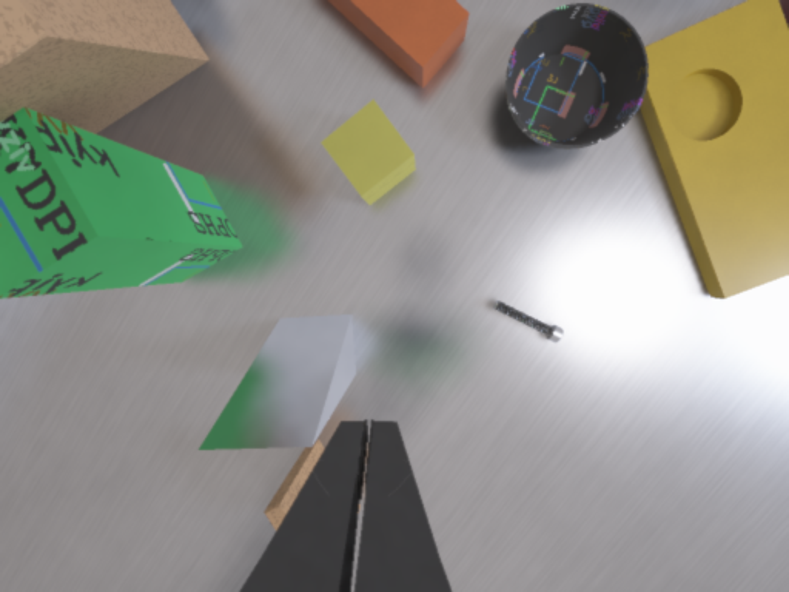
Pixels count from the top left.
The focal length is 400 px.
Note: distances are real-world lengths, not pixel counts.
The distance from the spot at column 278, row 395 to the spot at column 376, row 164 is 4.5 inches.
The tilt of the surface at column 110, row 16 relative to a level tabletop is 90°.
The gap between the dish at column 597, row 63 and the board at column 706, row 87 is 0.4 inches.
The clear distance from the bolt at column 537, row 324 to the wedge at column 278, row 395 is 3.1 inches.
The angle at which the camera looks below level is 83°.
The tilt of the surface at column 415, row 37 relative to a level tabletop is 0°.
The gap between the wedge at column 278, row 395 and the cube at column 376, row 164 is 2.5 inches.
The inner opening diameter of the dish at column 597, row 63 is 2.4 inches.
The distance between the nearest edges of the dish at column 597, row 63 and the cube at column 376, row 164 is 2.0 inches.
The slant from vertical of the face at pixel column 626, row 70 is 20°.
